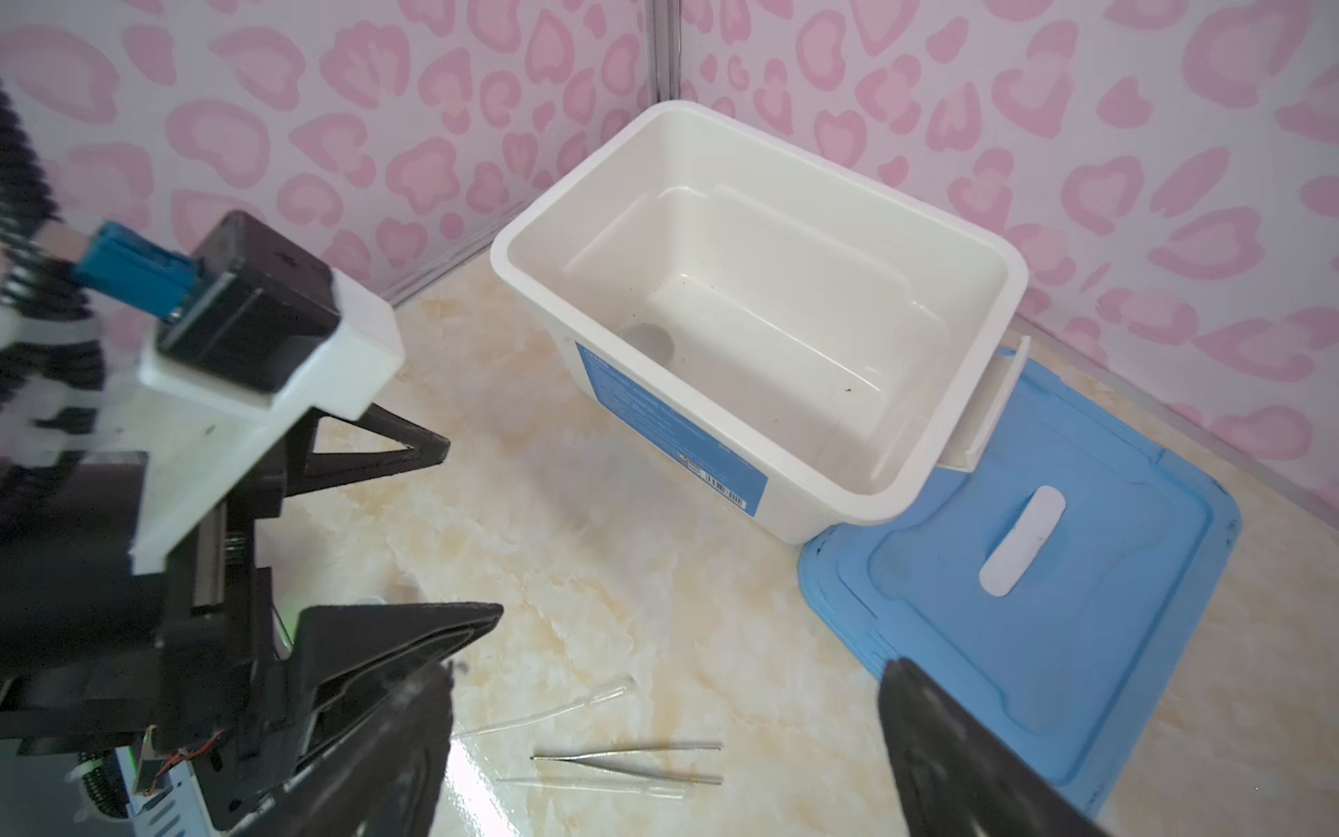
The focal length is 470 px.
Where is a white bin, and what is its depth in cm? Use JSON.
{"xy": [811, 303], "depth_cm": 46.3}
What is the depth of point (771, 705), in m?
0.359
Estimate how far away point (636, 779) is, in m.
0.341
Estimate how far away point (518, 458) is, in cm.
45.8
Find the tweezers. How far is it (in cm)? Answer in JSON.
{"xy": [667, 748], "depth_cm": 34.9}
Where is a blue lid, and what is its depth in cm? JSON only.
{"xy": [1057, 658], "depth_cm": 35.4}
